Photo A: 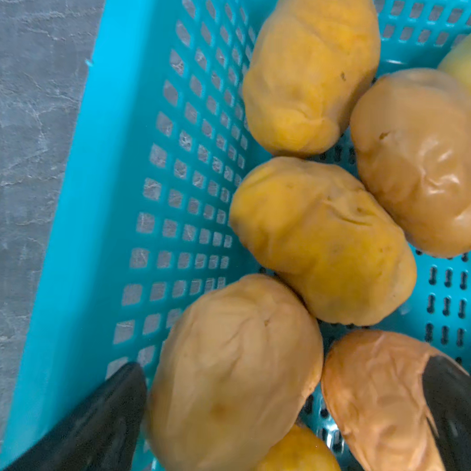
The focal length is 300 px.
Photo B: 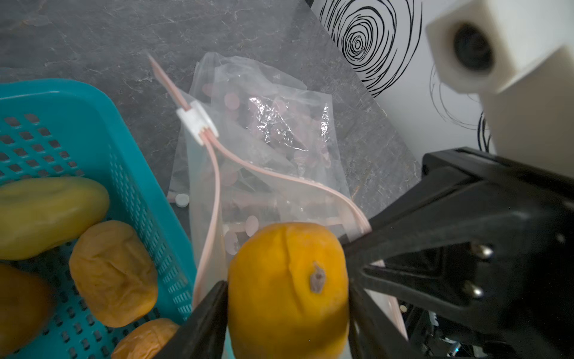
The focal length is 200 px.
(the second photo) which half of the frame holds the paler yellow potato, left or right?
left
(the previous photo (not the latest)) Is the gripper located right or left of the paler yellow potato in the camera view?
left
